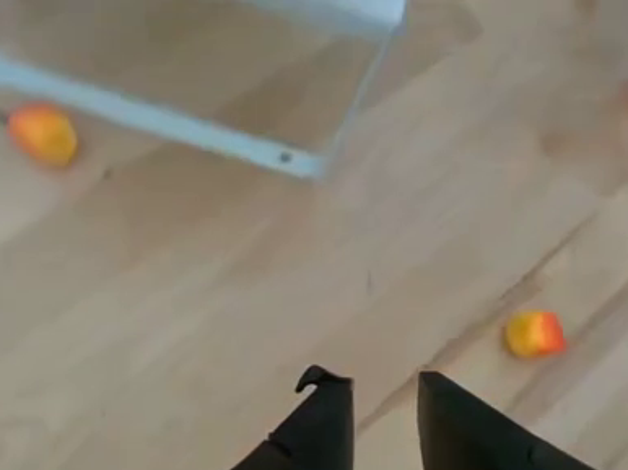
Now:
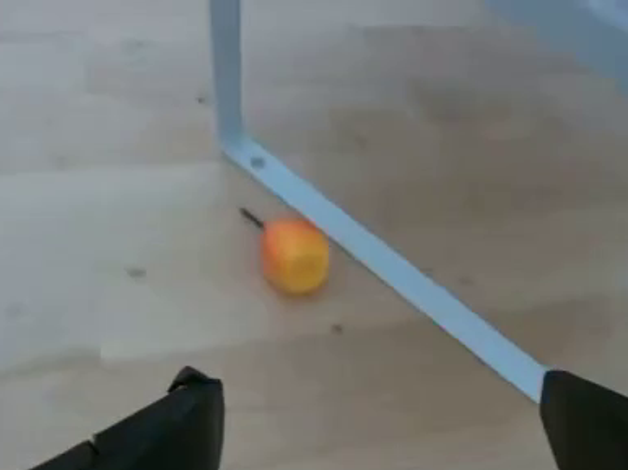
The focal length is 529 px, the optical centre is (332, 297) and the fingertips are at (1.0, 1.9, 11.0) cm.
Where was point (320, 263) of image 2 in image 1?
[68, 133]
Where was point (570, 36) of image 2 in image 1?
out of view
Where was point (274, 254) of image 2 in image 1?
[28, 141]
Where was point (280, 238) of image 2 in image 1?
[26, 127]
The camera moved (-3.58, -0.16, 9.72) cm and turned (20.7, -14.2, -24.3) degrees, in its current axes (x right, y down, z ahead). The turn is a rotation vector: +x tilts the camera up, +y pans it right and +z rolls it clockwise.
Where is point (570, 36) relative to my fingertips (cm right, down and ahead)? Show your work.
In image 1: out of view, so can't triangulate
Depth ~ 11.0 cm
Right of the camera = (x - centre x) * depth / focal length = (570 - 332) * 11.0 / 529 = 4.9 cm
Down from the camera = (y - centre y) * depth / focal length = (36 - 297) * 11.0 / 529 = -5.4 cm
From the fingertips = (right, down, depth) - fingertips = (4.9, -5.4, 11.0) - (1.0, 1.9, 11.0) = (3.9, -7.3, 0.0) cm
Is that point where the fingertips would close? no
